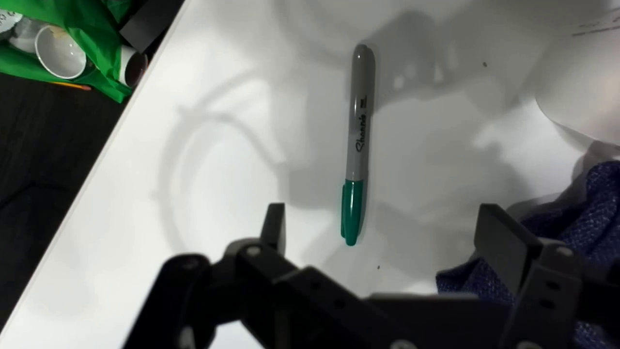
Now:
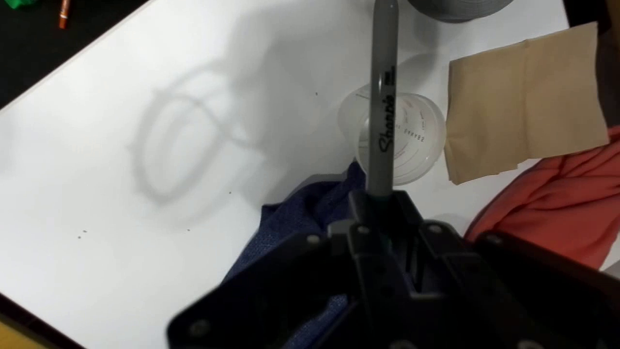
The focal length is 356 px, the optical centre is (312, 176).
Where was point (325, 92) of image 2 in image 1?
[506, 56]
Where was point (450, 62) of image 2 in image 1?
out of view
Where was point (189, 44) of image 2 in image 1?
[258, 59]
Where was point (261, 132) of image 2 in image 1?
[407, 162]
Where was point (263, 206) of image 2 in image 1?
[439, 275]
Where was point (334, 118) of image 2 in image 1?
[535, 97]
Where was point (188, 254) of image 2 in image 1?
out of view
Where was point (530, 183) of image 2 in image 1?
out of view
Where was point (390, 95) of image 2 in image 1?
moved
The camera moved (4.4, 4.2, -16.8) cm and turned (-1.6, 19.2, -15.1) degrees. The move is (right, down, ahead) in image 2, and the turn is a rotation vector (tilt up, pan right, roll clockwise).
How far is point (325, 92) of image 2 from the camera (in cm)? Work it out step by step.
Match in image 1: (506, 56)
Lens distortion: small
Without the rotation = (506, 56) rotated by (1.6, -19.2, 15.1) degrees = (395, 94)
Disparity in x = 395 − 325 = 70 px
Pixels from centre = 395 − 312 = 83 px
Depth = (focal length × move right − pixels from centre × move ahead) / disparity = (356 × 4.4 − 83 × (-16.8)) / 70 = (1566.4 − (-1394.4)) / 70 = 2960.8 / 70 = 42.3 cm
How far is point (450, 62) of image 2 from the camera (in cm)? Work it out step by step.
Match in image 1: out of view, so can't triangulate
Depth by eye ≈ 44.0 cm
